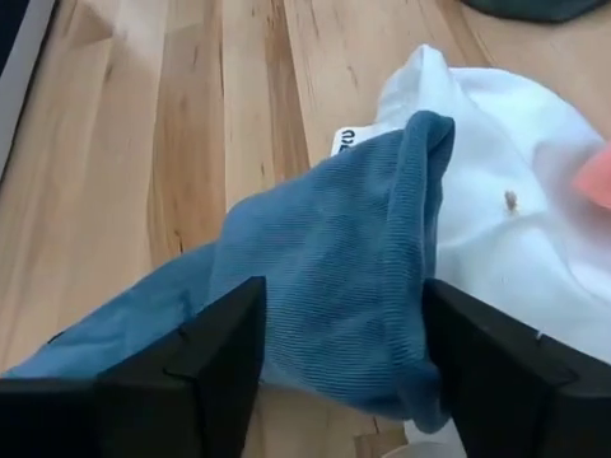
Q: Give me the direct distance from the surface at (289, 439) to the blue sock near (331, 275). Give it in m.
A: roughly 0.074 m
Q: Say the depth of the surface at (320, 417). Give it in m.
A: Roughly 0.143 m from the viewpoint.
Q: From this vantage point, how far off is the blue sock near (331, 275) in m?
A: About 0.102 m from the camera.
